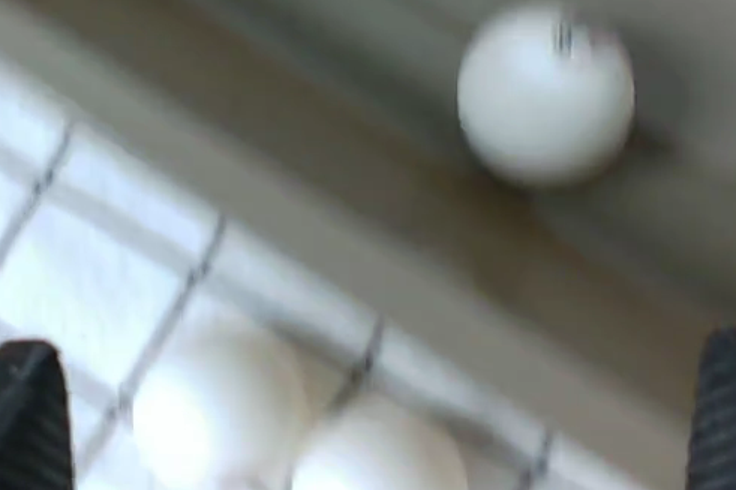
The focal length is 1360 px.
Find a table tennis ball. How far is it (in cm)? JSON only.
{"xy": [544, 90], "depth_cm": 30.1}
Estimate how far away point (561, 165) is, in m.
0.308
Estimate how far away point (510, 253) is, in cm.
29.9
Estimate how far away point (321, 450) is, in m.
0.332
